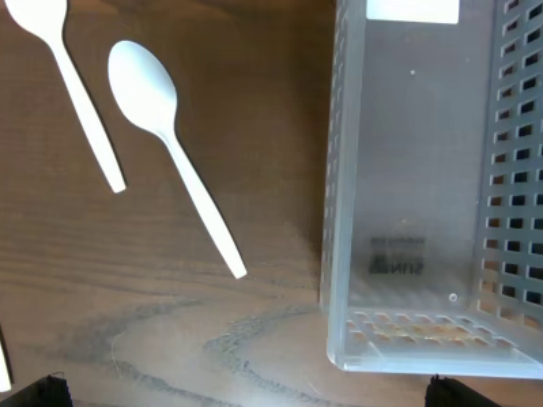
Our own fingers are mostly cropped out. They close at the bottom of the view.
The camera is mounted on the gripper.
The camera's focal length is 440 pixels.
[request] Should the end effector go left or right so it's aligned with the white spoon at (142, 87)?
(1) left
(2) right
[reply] (1)
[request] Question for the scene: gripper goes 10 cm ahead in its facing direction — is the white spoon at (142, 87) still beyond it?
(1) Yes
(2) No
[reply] (1)
